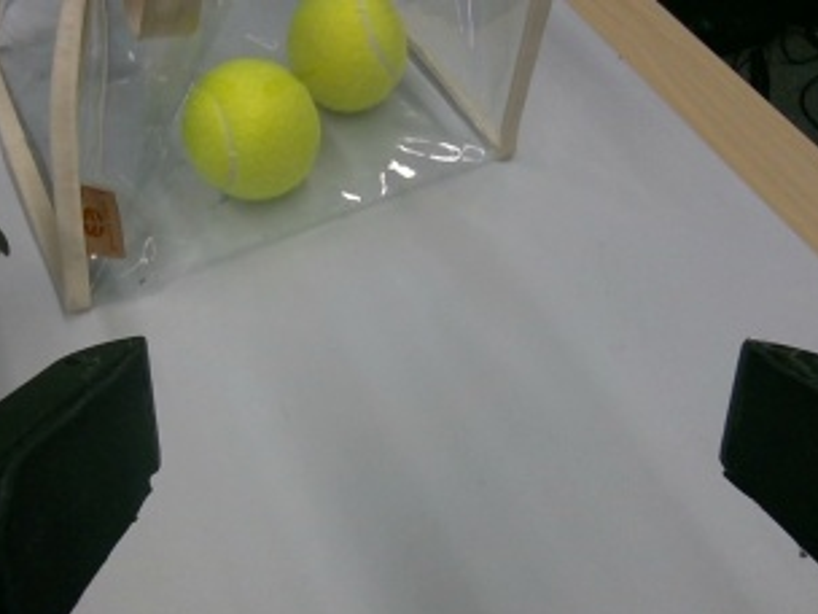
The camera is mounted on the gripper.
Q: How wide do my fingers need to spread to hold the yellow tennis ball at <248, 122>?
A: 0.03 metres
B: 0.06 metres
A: B
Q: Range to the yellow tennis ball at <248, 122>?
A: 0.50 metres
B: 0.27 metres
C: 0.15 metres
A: B
